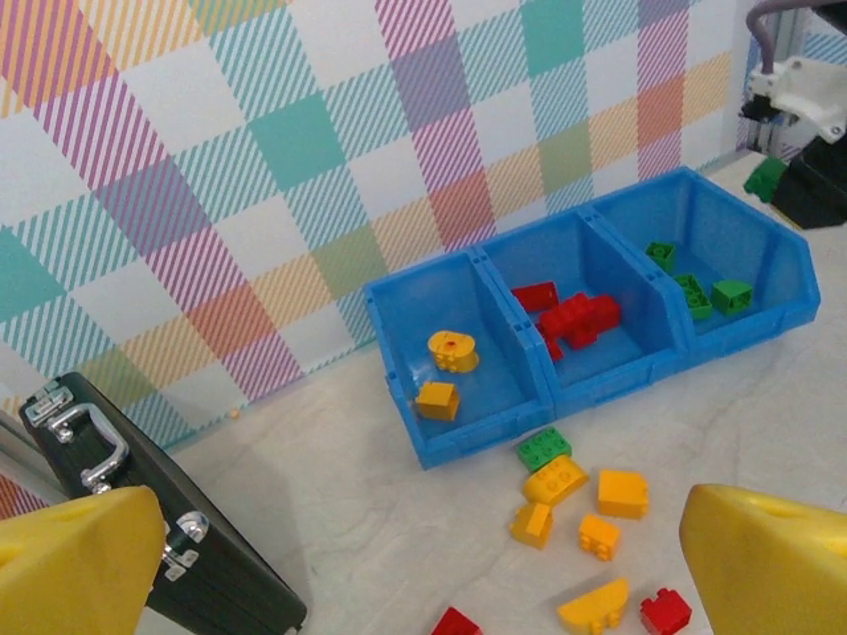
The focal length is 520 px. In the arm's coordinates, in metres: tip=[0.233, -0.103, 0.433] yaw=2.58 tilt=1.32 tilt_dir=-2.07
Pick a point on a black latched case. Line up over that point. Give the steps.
Black latched case: pixel (216, 588)
Going straight down, the gripper lands: below the image
Error right in the image ~ -0.225 m
Error up in the image ~ 0.115 m
Image right, in the arm's axes = (cos(yaw), sin(yaw)) = (cos(2.58), sin(2.58)) = (-0.846, 0.533)
Image up, in the arm's axes = (-sin(yaw), cos(yaw)) = (-0.533, -0.846)
Move = error right * image right + error up * image up = -0.225 * (-0.846, 0.533) + 0.115 * (-0.533, -0.846) = (0.129, -0.217) m
New position = tip + move = (0.233, -0.103) + (0.129, -0.217) = (0.362, -0.320) m
Length of the move = sqrt(0.129**2 + (-0.217)**2) = 0.252 m
Lined up already (within 0.02 m)? 0.252 >= 0.02, so no
